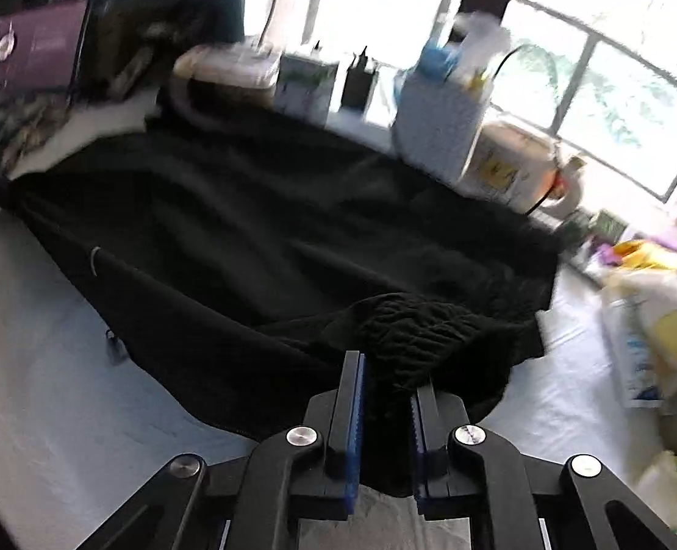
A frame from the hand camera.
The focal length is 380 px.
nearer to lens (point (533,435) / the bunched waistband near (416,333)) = bunched waistband near (416,333)
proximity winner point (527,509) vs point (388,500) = point (527,509)
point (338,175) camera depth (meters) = 0.334
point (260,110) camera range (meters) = 0.418
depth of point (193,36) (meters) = 0.473
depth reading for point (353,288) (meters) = 0.235
